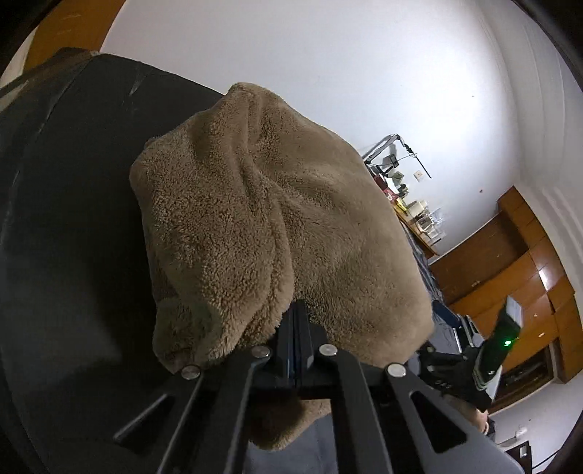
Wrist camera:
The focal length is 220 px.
The distance between the camera and the folded brown fleece garment located at x=262, y=226 comes out to 0.108 m.
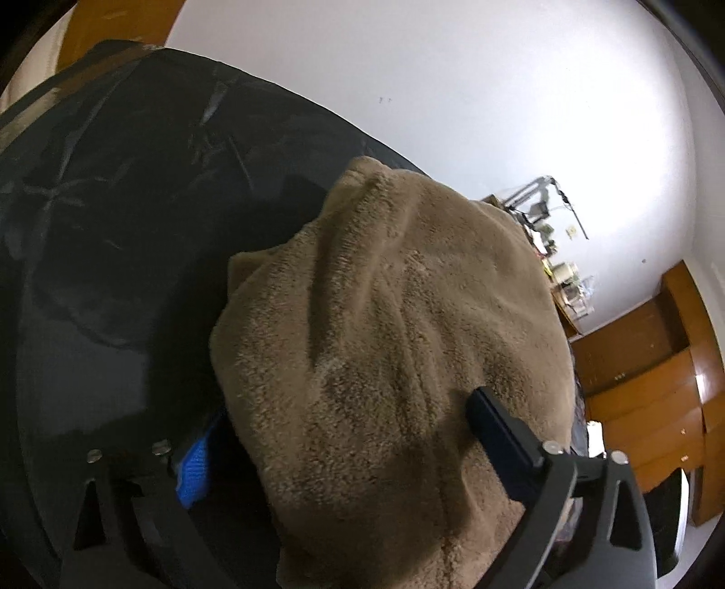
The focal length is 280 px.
The distance between the camera and the brown fleece garment located at x=399, y=317 comes out to 0.105 m.
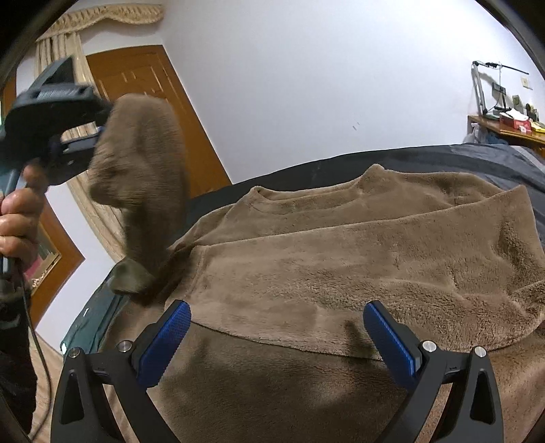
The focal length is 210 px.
The distance between the camera and the dark cover located at x=443, y=160 comes out to 0.261 m.
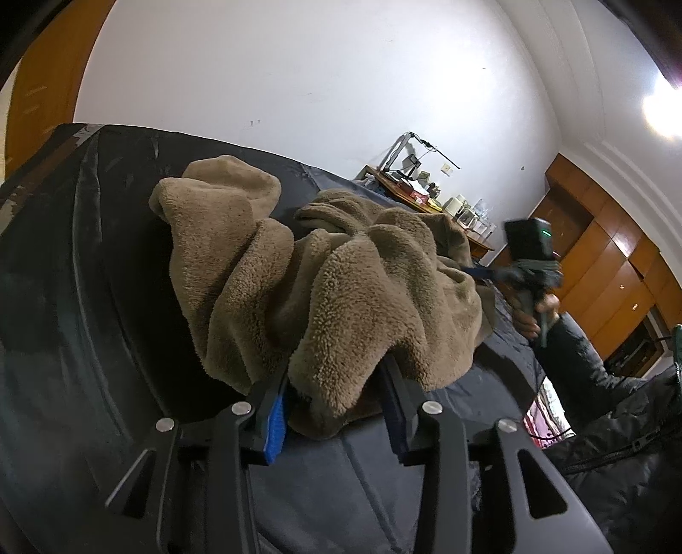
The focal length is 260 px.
The distance between the camera and the surface at x=209, y=151 comes out to 0.372 m.
